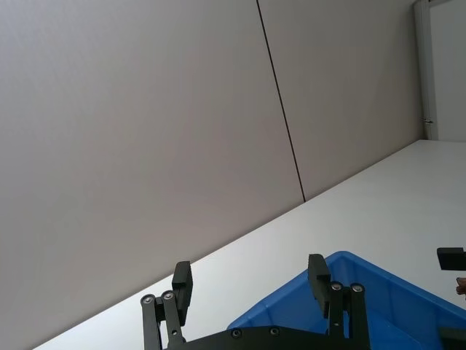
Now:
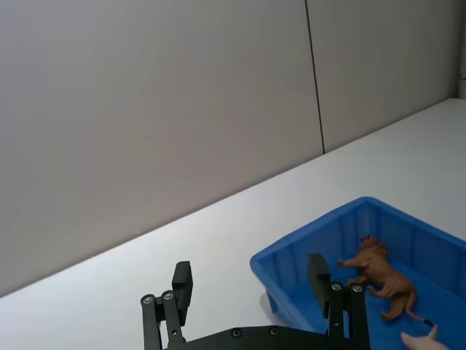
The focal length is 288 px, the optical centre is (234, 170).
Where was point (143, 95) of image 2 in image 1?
[118, 159]
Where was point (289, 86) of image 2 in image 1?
[263, 140]
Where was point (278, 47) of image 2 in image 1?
[249, 105]
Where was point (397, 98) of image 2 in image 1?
[369, 143]
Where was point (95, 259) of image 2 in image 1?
[68, 333]
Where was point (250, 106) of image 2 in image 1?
[226, 162]
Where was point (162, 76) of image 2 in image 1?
[138, 140]
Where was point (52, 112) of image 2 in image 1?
[26, 183]
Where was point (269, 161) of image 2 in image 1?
[250, 213]
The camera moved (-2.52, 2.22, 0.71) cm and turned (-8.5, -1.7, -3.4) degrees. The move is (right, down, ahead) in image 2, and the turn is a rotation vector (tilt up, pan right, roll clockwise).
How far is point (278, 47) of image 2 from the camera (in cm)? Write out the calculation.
Match in image 1: (249, 105)
Lens distortion: small
Corrected for the turn = (249, 105) rotated by (8.5, 1.7, 3.4) degrees = (264, 59)
Shift in x = 264 - 278 = -14 px
Pixels from centre = 264 - 234 = 30 px
Depth = (focal length × move right - pixels from centre × move ahead) / shift = (288 × (-2.52) - 30 × 0.71) / (-14) = (-725.76 - 21.3) / (-14) = -747.06 / (-14) = 53.4 cm
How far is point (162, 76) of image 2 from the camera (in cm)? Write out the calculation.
Match in image 1: (138, 140)
Lens distortion: small
Corrected for the turn = (138, 140) rotated by (8.5, 1.7, 3.4) degrees = (148, 91)
Shift in y = 91 - 76 = 15 px
Pixels from centre = 91 - 170 = -79 px
Depth = (focal length × move down - pixels from centre × move ahead) / shift = (288 × 2.22 - (-79) × 0.71) / 15 = (639.36 - (-56.09)) / 15 = 695.45 / 15 = 46.4 cm
